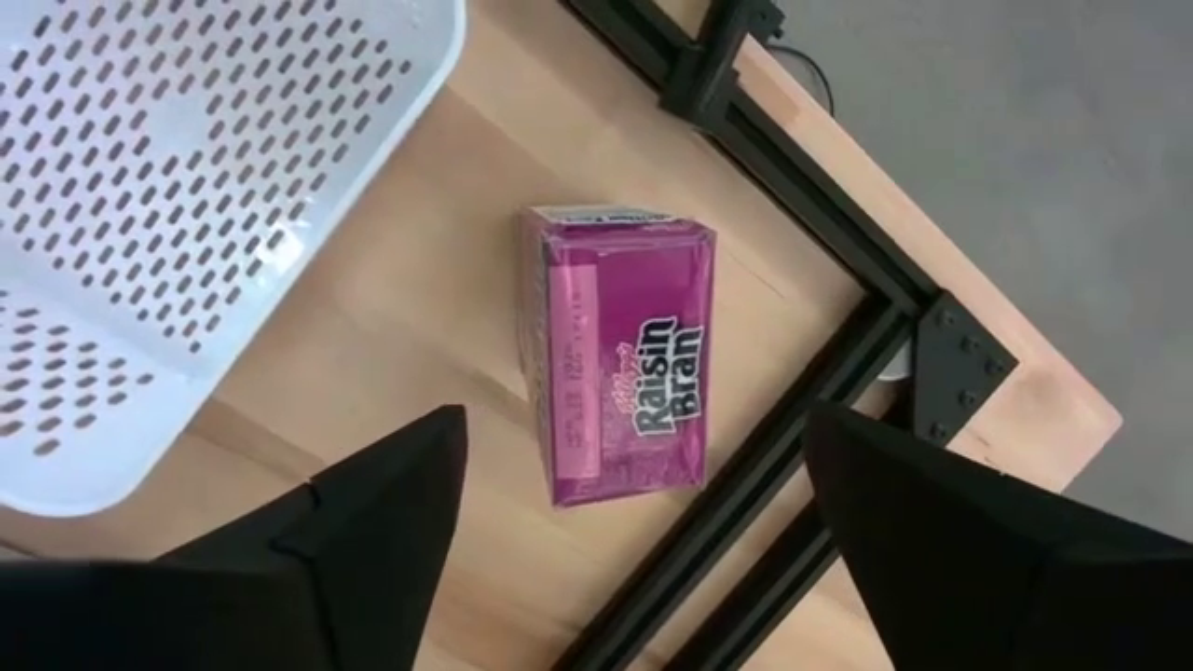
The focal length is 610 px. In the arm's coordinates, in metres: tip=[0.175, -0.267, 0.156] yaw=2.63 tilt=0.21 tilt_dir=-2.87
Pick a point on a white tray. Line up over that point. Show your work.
White tray: at (209, 118)
Spot straight below the gripper: (611, 375)
Offset right in the image ≈ -0.133 m
Offset up in the image ≈ 0.073 m
Image right, in the arm's axes = (cos(yaw), sin(yaw)) = (cos(2.63), sin(2.63)) = (-0.872, 0.490)
Image up, in the arm's axes = (-sin(yaw), cos(yaw)) = (-0.490, -0.872)
Move = offset right × image right + offset up × image up = -0.133 × (-0.872, 0.490) + 0.073 × (-0.490, -0.872) = (0.080, -0.129) m
New position = tip + move = (0.175, -0.267) + (0.080, -0.129) = (0.255, -0.396) m
Length of the move = √(0.080² + (-0.129)²) = 0.152 m
Lined up before the move (within 0.02 m)? 0.152 ≥ 0.02, so no
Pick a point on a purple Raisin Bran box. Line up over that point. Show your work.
Purple Raisin Bran box: at (616, 260)
Spot straight below the gripper: (611, 375)
Offset right in the image ≈ 0.001 m
Offset up in the image ≈ 0.028 m
Image right, in the arm's axes = (cos(yaw), sin(yaw)) = (cos(2.63), sin(2.63)) = (-0.872, 0.490)
Image up, in the arm's axes = (-sin(yaw), cos(yaw)) = (-0.490, -0.872)
Move = offset right × image right + offset up × image up = 0.001 × (-0.872, 0.490) + 0.028 × (-0.490, -0.872) = (-0.015, -0.024) m
New position = tip + move = (0.175, -0.267) + (-0.015, -0.024) = (0.160, -0.291) m
Length of the move = √((-0.015)² + (-0.024)²) = 0.028 m
Lined up before the move (within 0.02 m)? 0.028 ≥ 0.02, so no
